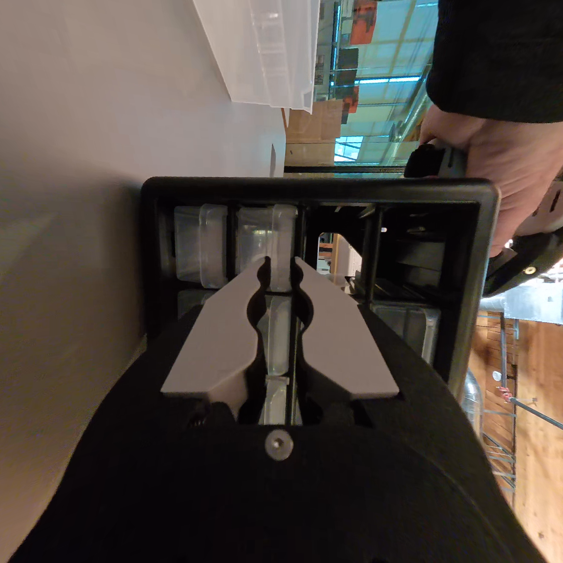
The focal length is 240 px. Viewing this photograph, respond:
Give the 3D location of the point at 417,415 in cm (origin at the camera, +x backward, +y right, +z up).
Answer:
(-5.9, 3.4, -3.3)

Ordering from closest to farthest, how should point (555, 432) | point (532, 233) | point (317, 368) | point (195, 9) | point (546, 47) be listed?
point (317, 368)
point (546, 47)
point (532, 233)
point (195, 9)
point (555, 432)

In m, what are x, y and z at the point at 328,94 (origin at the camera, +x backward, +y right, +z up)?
(-4.935, 0.977, 3.899)

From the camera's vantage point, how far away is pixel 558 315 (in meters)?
1.78

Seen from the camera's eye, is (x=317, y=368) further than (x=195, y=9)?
No

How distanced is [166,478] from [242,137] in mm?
401

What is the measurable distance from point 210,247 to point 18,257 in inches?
3.35

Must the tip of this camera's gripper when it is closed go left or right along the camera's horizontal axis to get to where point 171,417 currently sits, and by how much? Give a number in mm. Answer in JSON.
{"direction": "left", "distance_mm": 27}

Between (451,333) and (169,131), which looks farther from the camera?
(169,131)

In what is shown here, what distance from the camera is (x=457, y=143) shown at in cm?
16.6

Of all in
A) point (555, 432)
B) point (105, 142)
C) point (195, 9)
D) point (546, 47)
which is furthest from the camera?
point (555, 432)

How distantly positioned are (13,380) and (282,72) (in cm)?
32.3

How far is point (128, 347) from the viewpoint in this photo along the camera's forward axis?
0.16 m

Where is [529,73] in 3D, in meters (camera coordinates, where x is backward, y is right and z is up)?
(-0.108, 0.114, 0.095)

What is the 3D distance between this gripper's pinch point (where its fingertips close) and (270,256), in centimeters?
0.8

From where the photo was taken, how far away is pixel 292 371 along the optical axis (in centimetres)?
16.5

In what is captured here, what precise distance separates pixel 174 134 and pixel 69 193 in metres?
0.11

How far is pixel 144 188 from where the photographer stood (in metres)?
0.15

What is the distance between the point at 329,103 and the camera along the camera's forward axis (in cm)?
307.7

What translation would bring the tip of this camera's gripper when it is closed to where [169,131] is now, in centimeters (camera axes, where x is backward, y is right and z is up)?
(-3.6, -8.9, 10.4)

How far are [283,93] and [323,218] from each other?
0.538 ft

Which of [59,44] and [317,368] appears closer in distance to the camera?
[317,368]

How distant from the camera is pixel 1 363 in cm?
9.5

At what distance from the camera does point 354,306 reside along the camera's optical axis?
94 mm

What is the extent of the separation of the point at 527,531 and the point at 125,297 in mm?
4443

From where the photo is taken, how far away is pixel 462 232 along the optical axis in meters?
0.13

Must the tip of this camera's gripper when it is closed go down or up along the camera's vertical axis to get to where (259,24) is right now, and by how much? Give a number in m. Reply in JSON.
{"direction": "up", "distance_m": 0.215}
